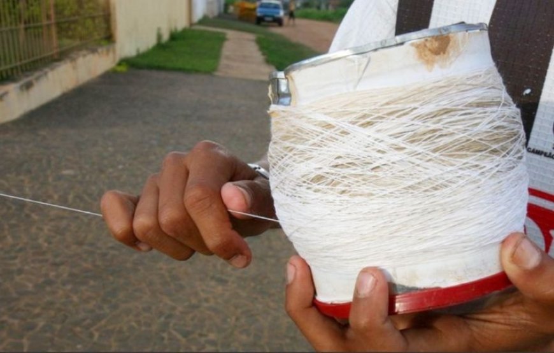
> I'm curious how wide the wound thread spool is. (Unit: inches) No need to be exact. Digits only.
5
> distance camera the red plastic base
(Unit: inches) No need to be exact. Digits only.
18
> What's the end-to-end length of the red plastic base? (Unit: inches) No need to be exact. Digits only.
4
> What is the real-world size of the metal rim of bucket at its longest? (Unit: inches) No need to be exact. Digits only.
5
> Estimate the distance that separates the wound thread spool at (400, 178) and the metal rim of bucket at (317, 60). (Unit: inches) No need to be exact. Digits only.
3
> How far does the metal rim of bucket lie from the point of view of this shot? (Unit: inches) No need to be exact. Digits only.
18
